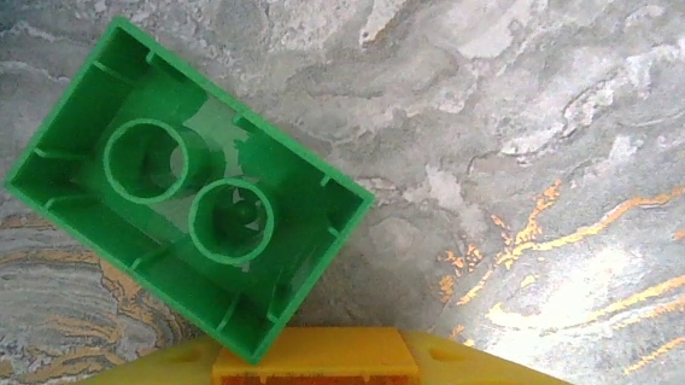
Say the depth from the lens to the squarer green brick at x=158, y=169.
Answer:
8.9 centimeters
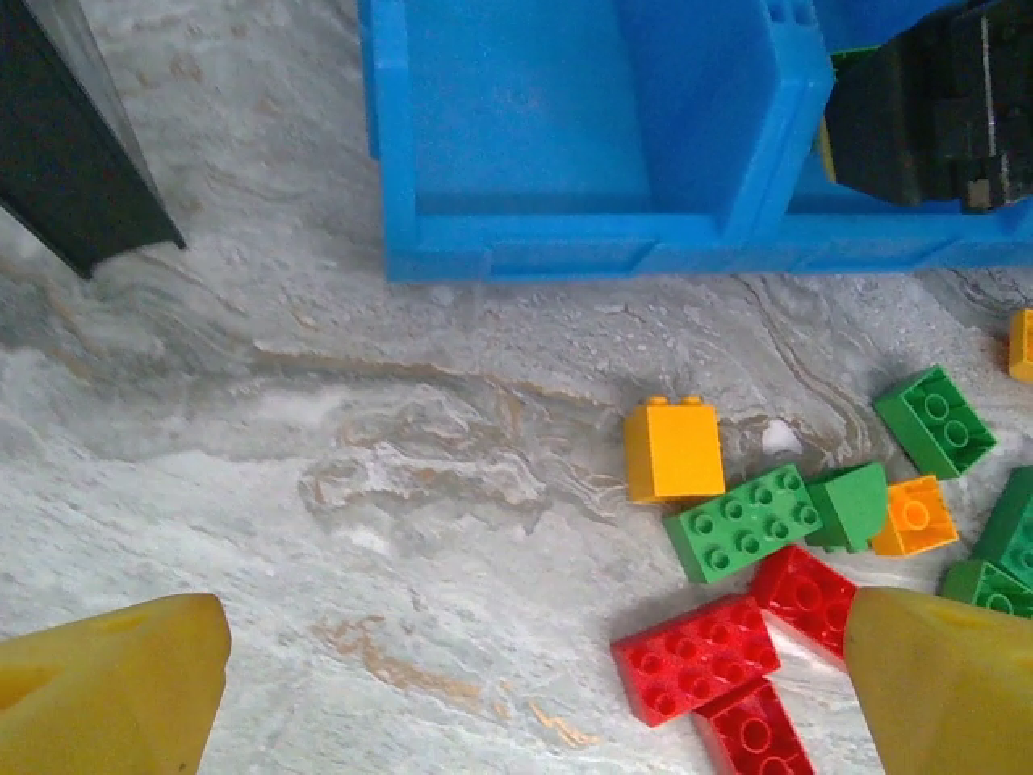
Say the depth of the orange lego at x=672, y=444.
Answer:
26.8 centimeters
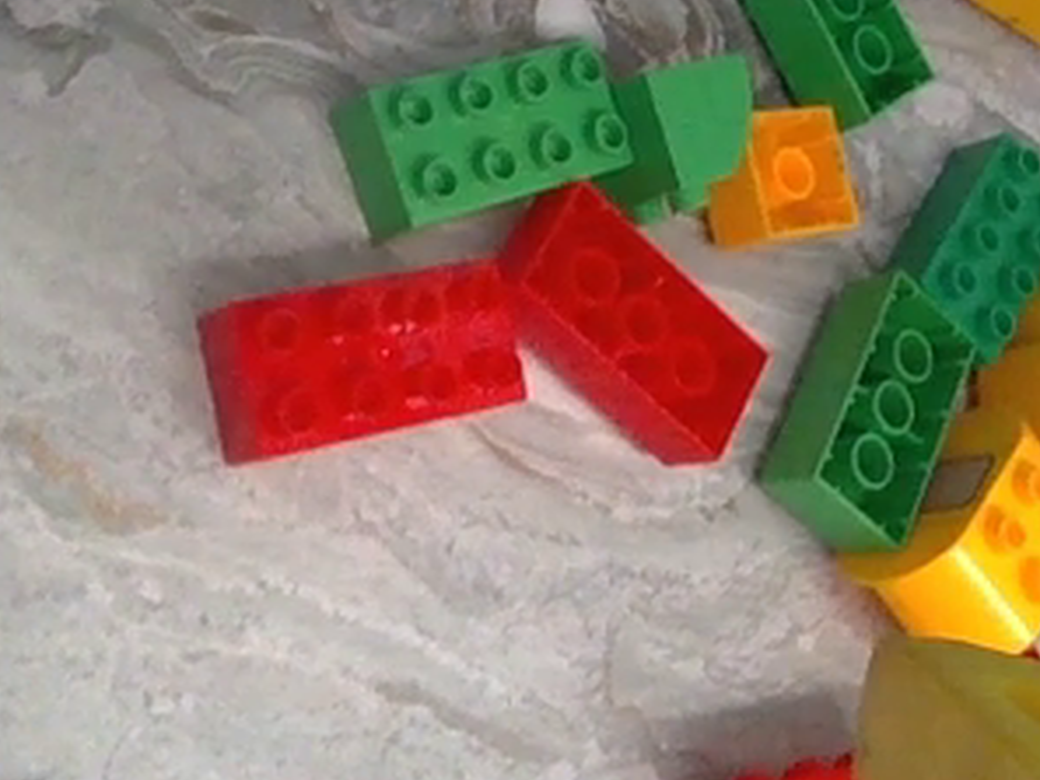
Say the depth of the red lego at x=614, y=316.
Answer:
30.7 centimeters
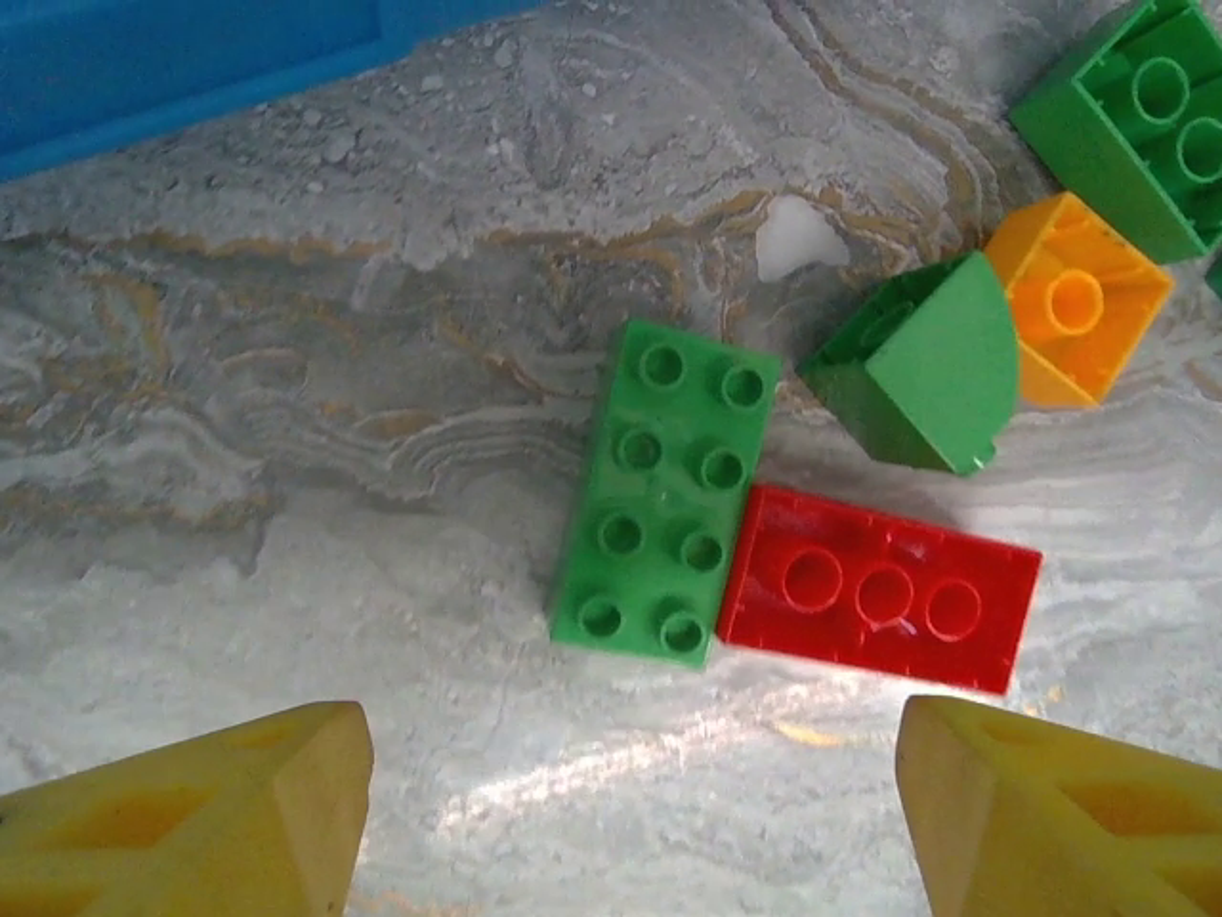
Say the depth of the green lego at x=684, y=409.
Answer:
14.3 centimeters
